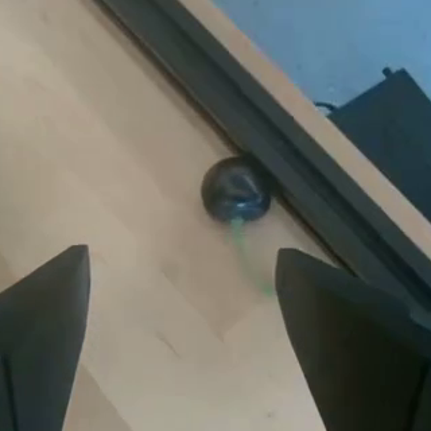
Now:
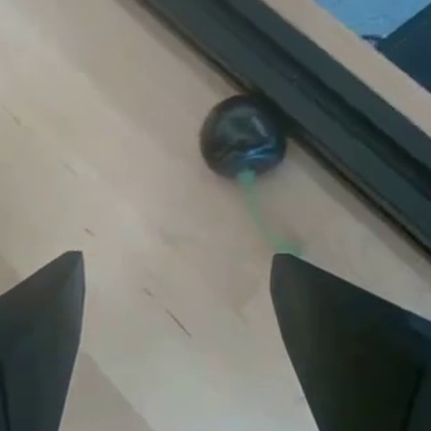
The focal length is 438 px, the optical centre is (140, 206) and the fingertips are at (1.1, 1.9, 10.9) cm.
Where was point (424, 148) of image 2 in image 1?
[375, 216]
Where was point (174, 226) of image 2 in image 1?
[169, 259]
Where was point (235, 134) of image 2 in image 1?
[231, 187]
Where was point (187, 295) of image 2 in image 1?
[178, 320]
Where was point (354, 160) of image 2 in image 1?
[323, 219]
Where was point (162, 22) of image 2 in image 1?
[174, 87]
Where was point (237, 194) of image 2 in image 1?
[228, 237]
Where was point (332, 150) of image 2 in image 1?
[306, 209]
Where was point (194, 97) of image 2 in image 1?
[197, 153]
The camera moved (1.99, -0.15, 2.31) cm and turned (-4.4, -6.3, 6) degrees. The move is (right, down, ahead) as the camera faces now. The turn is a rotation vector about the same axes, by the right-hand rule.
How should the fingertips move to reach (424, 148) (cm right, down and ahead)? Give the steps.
In image 1: (375, 216)
Lens distortion: small
Without the rotation = (375, 216) rotated by (4.4, 6.3, -6) degrees = (440, 153)
Disparity in x = 440 - 424 = 16 px
Pixels from centre = 440 - 140 = 300 px
Depth = (focal length · move right - pixels from centre · move ahead) / disparity = (438 · 1.99 - 300 · 2.31) / 16 = (871.62 - 693) / 16 = 178.62 / 16 = 11.2 cm
Right of the camera = (x - centre x) · depth / focal length = (424 - 140) · 11.2 / 438 = 7.3 cm
Down from the camera = (y - centre y) · depth / focal length = (148 - 206) · 11.2 / 438 = -1.5 cm
From the fingertips = (right, down, depth) - fingertips = (7.3, -1.5, 11.2) - (1.1, 1.9, 10.9) = (6.2, -3.4, 0.3) cm
Would the fingertips close on that exact spot? no
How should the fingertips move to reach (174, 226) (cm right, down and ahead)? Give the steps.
In image 1: (169, 259)
Lens distortion: small
Without the rotation = (169, 259) rotated by (4.4, 6.3, -6) degrees = (221, 220)
Disparity in x = 221 - 174 = 47 px
Pixels from centre = 221 - 140 = 81 px
Depth = (focal length · move right - pixels from centre · move ahead) / disparity = (438 · 1.99 - 81 · 2.31) / 47 = (871.62 - 187.11) / 47 = 684.51 / 47 = 14.6 cm
Right of the camera = (x - centre x) · depth / focal length = (174 - 140) · 14.6 / 438 = 1.1 cm
Down from the camera = (y - centre y) · depth / focal length = (226 - 206) · 14.6 / 438 = 0.7 cm
From the fingertips = (right, down, depth) - fingertips = (1.1, 0.7, 14.6) - (1.1, 1.9, 10.9) = (0.0, -1.2, 3.7) cm
Would the fingertips close on that exact spot? no
